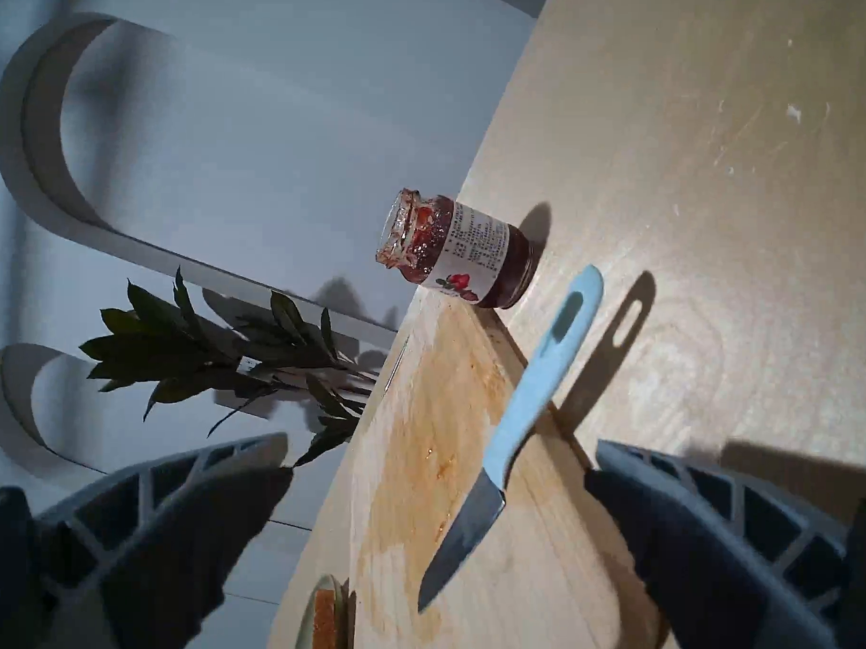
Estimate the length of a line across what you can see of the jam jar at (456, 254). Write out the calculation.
Actual span ≈ 5.3 cm
Opposite edges: (443, 292), (473, 209)
Span in the image = √((473 − 443)² + (292 − 209)²) = 88 px
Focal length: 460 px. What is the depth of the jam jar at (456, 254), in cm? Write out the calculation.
Depth = focal length × actual span ÷ span in the image = 460 × 5.3 ÷ 88 = 27.7 cm
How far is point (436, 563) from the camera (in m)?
0.232
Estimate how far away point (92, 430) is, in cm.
207.5
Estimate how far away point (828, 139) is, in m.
0.120
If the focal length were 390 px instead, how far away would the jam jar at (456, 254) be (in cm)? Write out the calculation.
Depth = focal length × actual span ÷ span in the image = 390 × 5.3 ÷ 88 = 23.5 cm
